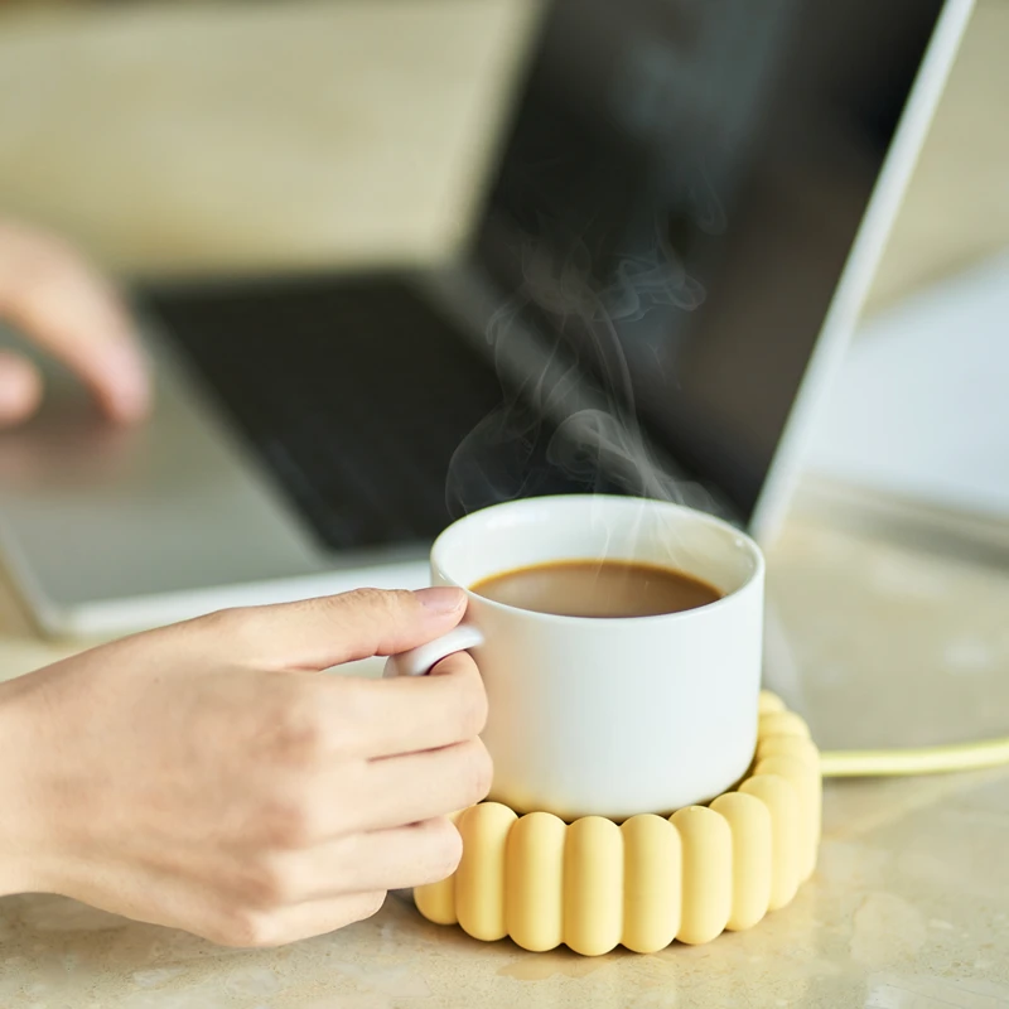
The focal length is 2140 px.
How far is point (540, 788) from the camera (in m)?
0.543
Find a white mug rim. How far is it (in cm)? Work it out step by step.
Position in the image: (603, 621)
Edge pixels: (431, 555), (762, 565)
Apparent size = sqrt((762 - 431)^2 + (565 - 555)^2) = 331 px
Real size ≈ 8.7 cm
Distance = focal length * real size / apparent size = 2140 * 8.7 / 331 = 56.2 cm
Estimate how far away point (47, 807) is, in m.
0.511
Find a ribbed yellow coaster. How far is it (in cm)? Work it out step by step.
Position in the image: (641, 859)
Edge pixels: (425, 916), (819, 814)
Apparent size = sqrt((819 - 425)^2 + (916 - 814)^2) = 407 px
Real size ≈ 10.2 cm
Distance = focal length * real size / apparent size = 2140 * 10.2 / 407 = 53.6 cm
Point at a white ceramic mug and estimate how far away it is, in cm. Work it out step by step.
Position in the image: (609, 669)
Edge pixels: (473, 513), (727, 786)
Apparent size = sqrt((727 - 473)^2 + (786 - 513)^2) = 373 px
Real size ≈ 9.4 cm
Distance = focal length * real size / apparent size = 2140 * 9.4 / 373 = 53.9 cm
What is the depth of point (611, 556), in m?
0.586
